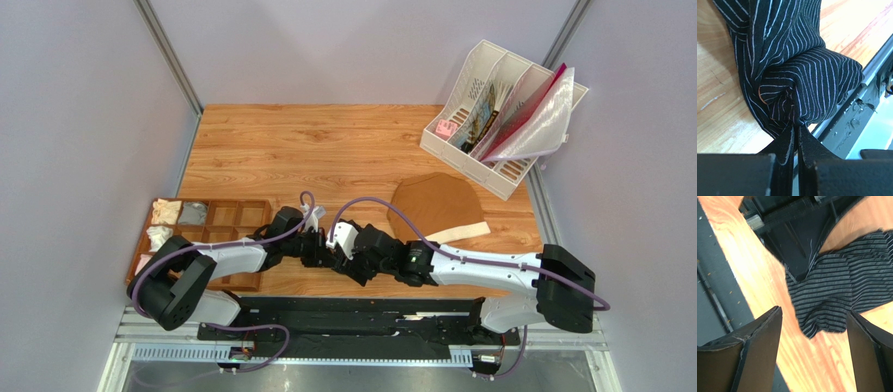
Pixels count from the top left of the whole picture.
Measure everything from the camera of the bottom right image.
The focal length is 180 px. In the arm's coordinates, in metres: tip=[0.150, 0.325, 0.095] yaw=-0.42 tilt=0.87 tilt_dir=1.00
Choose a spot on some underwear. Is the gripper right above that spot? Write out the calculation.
Underwear: at (851, 284)
Going straight down, the gripper lands at: (804, 305)
Error right in the picture ~ 0.061 m
Error up in the picture ~ 0.027 m
Picture right, in the arm's axes = (cos(yaw), sin(yaw)) = (cos(-0.42), sin(-0.42)) = (0.913, -0.408)
Picture up, in the arm's axes = (-sin(yaw), cos(yaw)) = (0.408, 0.913)
Move = error right * picture right + error up * picture up = 0.061 * (0.913, -0.408) + 0.027 * (0.408, 0.913) = (0.067, 0.000) m
Goal = tip + move = (0.150, 0.325) + (0.067, 0.000) = (0.217, 0.325) m
Distance to move = sqrt(0.067**2 + 0.000**2) = 0.067 m
Lined up (within 0.02 m)? 0.067 >= 0.02, so no
